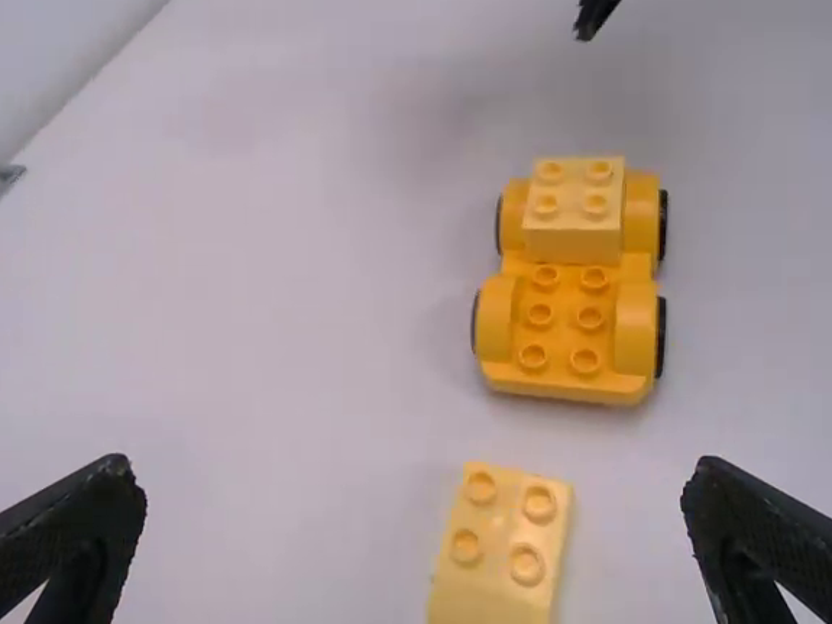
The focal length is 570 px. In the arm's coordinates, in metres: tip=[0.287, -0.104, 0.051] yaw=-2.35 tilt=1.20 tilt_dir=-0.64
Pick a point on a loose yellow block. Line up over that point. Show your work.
Loose yellow block: pixel (498, 545)
Going straight down, the gripper lands at: (502, 586)
Offset right in the image ≈ 0.001 m
Offset up in the image ≈ 0.011 m
Image right, in the arm's axes = (cos(yaw), sin(yaw)) = (cos(-2.35), sin(-2.35)) = (-0.703, -0.711)
Image up, in the arm's axes = (-sin(yaw), cos(yaw)) = (0.711, -0.703)
Move = offset right × image right + offset up × image up = 0.001 × (-0.703, -0.711) + 0.011 × (0.711, -0.703) = (0.007, -0.008) m
Goal = tip + move = (0.287, -0.104) + (0.007, -0.008) = (0.294, -0.112) m
Length of the move = √(0.007² + (-0.008)²) = 0.011 m
Lined up already (within 0.02 m)? 0.011 < 0.02, so yes
